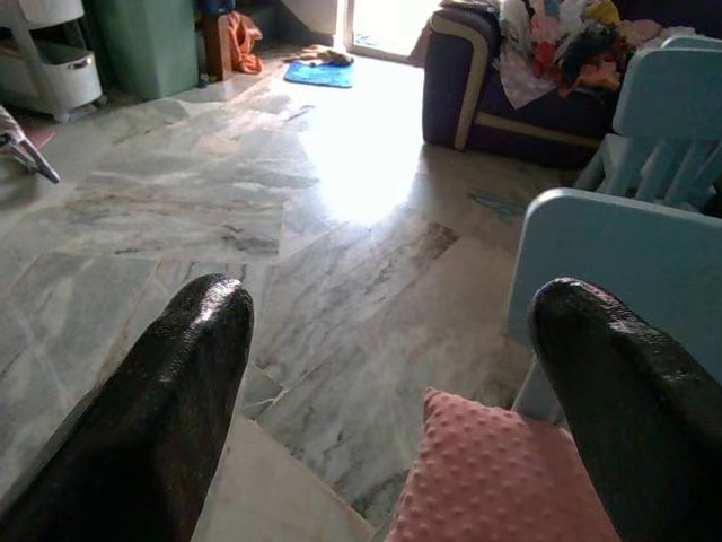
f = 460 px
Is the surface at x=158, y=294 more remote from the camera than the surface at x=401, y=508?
yes
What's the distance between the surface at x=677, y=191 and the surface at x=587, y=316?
1353 mm
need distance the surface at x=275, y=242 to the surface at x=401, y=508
966 mm
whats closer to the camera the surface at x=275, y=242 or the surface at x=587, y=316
the surface at x=587, y=316
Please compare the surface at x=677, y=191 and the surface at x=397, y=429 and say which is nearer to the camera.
the surface at x=397, y=429
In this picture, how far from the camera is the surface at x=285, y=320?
1139 mm
